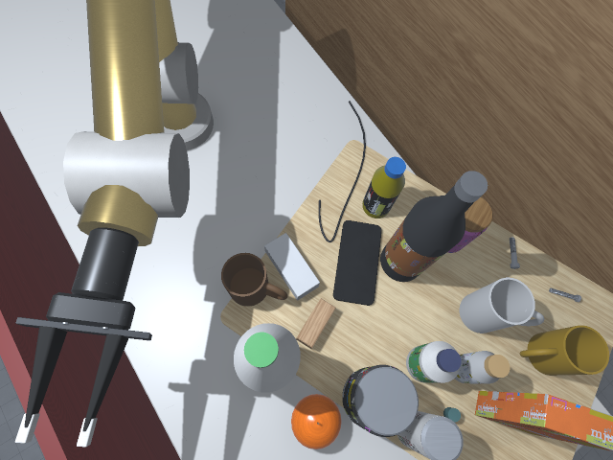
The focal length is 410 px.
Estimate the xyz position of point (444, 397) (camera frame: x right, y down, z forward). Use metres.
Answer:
(0.219, 0.263, 0.642)

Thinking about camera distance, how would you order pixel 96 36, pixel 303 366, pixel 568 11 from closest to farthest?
1. pixel 96 36
2. pixel 303 366
3. pixel 568 11

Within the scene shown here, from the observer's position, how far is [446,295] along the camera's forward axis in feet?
2.29

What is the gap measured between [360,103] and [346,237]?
0.98m

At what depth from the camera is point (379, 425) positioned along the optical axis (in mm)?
514

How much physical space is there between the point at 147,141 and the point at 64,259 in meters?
0.63

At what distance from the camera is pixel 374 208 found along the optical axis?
0.71 metres

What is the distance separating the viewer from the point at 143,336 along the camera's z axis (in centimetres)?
39.8

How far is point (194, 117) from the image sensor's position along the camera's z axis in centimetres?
75.6

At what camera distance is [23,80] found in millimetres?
812

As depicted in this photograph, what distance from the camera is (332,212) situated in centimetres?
74.3

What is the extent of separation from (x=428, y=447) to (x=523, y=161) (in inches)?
30.43

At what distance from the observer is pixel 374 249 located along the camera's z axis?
71.3 cm

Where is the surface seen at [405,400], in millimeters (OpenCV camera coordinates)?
(128, 218, 525)

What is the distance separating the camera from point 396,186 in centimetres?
63.5

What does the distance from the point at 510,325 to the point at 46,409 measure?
622 millimetres

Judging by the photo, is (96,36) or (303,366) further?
(303,366)

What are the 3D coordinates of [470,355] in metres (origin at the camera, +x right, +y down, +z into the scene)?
(0.244, 0.185, 0.601)

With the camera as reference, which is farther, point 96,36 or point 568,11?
point 568,11

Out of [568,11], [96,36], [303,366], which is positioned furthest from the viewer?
[568,11]

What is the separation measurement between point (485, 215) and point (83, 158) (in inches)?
21.13

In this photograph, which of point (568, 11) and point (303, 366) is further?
point (568, 11)

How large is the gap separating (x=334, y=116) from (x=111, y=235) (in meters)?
0.53
